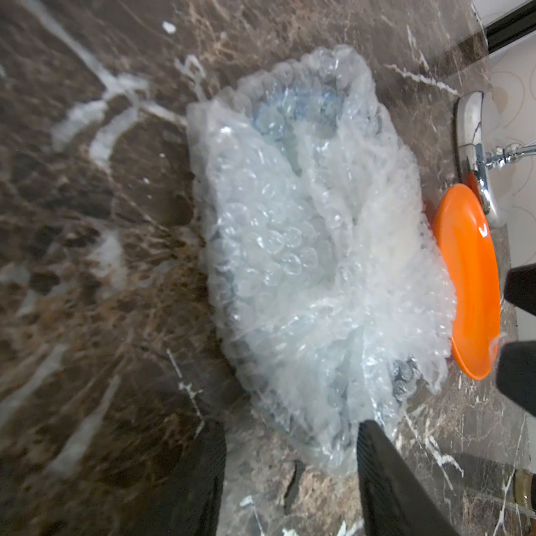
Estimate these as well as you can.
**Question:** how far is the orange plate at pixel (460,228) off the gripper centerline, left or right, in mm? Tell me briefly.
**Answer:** Roughly 153 millimetres right for the orange plate.

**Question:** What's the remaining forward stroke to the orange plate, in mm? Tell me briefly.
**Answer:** Looks like 191 millimetres.

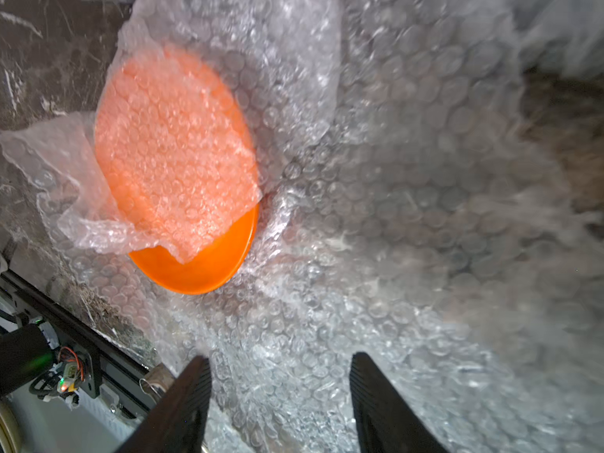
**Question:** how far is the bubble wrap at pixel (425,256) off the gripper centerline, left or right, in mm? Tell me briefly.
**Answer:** Roughly 71 millimetres right for the bubble wrap at pixel (425,256).

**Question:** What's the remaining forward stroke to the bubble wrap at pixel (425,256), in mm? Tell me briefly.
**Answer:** Looks like 46 millimetres.

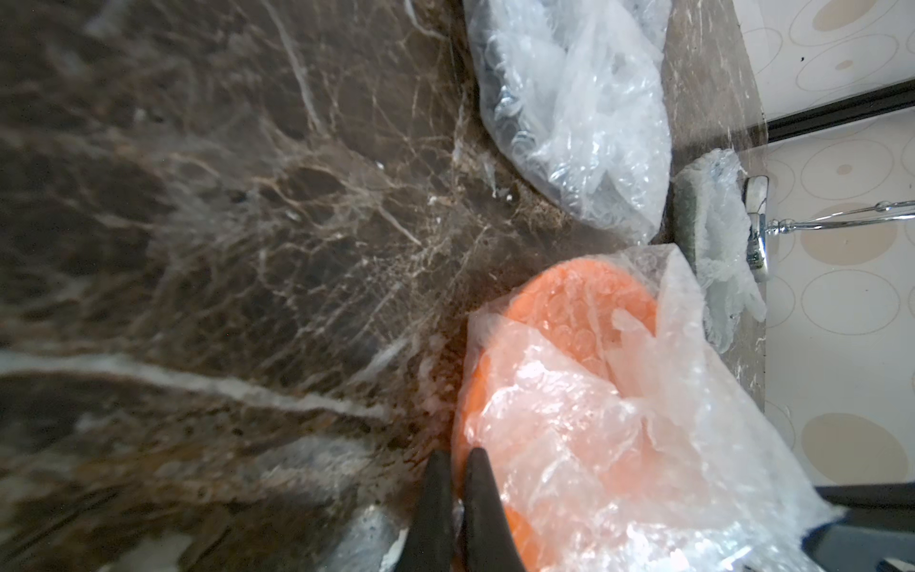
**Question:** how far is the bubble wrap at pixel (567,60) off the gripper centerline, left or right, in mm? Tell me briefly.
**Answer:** Roughly 41 millimetres right for the bubble wrap at pixel (567,60).

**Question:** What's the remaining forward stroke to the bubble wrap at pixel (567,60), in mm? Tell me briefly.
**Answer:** Looks like 75 millimetres.

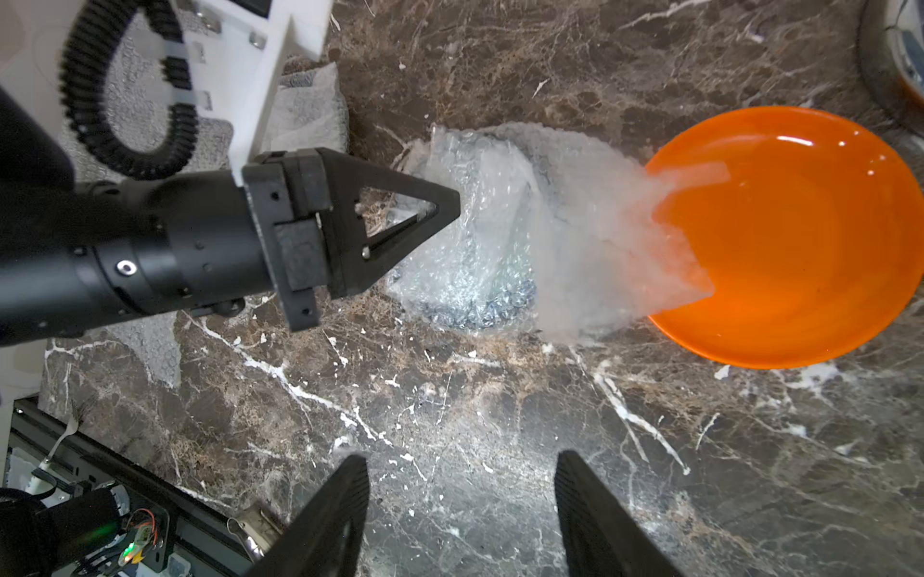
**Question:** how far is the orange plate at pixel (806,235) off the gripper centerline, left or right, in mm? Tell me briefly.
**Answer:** Roughly 218 millimetres right for the orange plate.

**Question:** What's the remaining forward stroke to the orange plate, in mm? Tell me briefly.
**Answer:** Looks like 135 millimetres.

